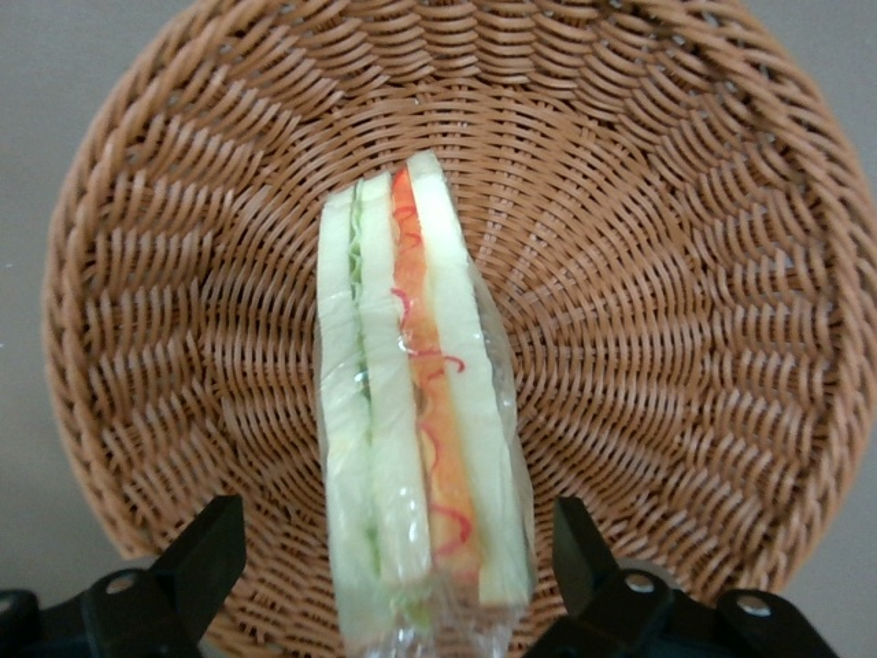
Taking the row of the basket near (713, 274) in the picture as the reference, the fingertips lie below it.
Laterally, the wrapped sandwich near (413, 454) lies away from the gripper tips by 0.5 cm right.
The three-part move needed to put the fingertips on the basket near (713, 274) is 12.2 cm right, 6.8 cm up and 6.2 cm forward.
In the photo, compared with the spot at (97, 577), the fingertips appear higher.
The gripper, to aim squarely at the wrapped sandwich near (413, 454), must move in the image up.
